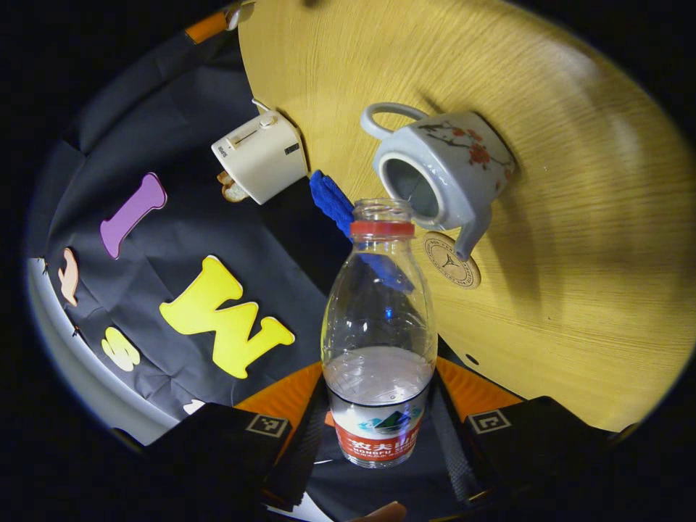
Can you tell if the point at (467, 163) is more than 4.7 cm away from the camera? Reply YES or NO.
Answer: YES
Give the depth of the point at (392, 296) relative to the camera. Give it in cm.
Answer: 9.5
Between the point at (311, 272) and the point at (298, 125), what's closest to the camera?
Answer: point at (298, 125)
